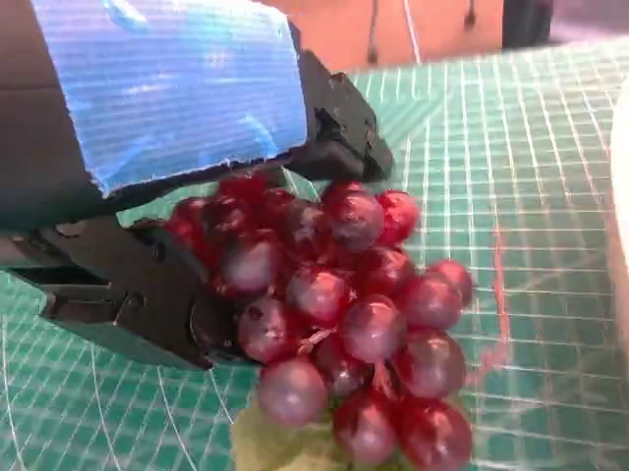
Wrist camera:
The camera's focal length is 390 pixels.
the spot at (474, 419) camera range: 0.122m
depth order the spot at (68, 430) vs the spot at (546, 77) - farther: the spot at (546, 77)
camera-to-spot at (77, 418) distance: 0.158m
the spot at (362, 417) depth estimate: 0.101m
